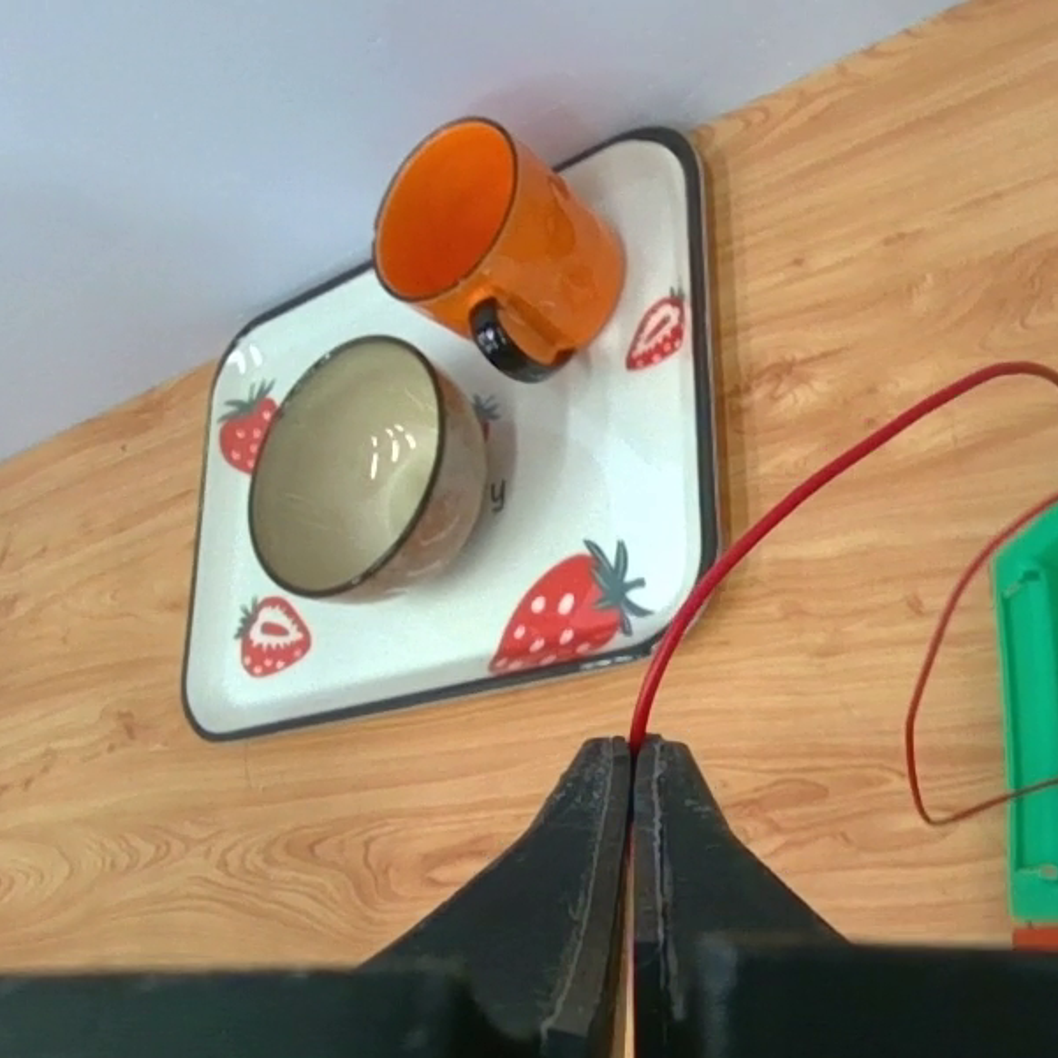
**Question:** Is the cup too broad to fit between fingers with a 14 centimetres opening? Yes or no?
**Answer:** No.

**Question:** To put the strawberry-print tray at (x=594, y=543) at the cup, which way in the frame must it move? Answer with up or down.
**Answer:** Up.

